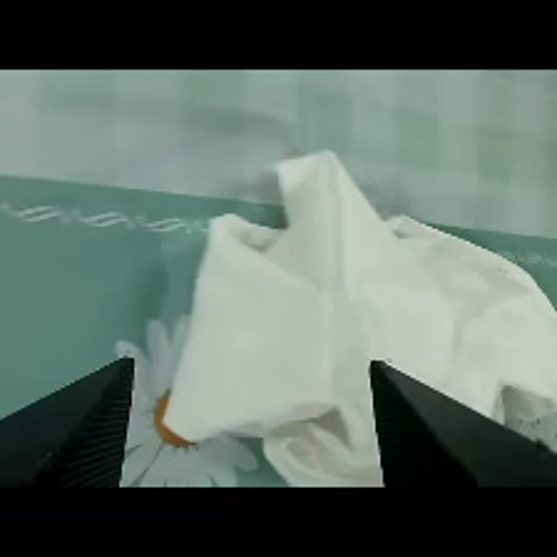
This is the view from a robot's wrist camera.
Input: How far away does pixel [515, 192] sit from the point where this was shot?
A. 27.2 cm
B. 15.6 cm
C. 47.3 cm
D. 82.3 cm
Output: C.
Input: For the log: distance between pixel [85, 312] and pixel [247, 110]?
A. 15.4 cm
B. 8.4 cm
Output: A.
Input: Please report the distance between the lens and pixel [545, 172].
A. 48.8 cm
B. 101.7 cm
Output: A.
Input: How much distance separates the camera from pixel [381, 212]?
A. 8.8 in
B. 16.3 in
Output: B.
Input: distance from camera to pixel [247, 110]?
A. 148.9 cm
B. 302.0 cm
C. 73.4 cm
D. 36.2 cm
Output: D.
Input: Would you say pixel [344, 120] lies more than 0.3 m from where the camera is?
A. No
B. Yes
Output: B.
